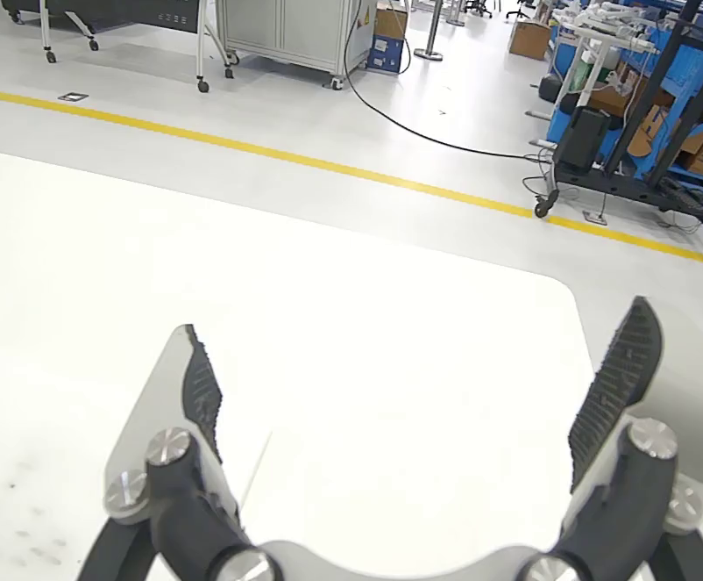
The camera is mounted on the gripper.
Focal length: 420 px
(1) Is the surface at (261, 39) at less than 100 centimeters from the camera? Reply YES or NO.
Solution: NO
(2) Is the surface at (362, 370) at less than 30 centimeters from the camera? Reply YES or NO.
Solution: NO
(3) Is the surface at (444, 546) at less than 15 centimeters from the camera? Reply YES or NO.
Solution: NO
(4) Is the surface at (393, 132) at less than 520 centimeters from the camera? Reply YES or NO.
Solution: YES
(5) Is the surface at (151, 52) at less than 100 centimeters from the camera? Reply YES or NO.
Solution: NO
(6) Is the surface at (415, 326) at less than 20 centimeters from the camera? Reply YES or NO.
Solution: NO
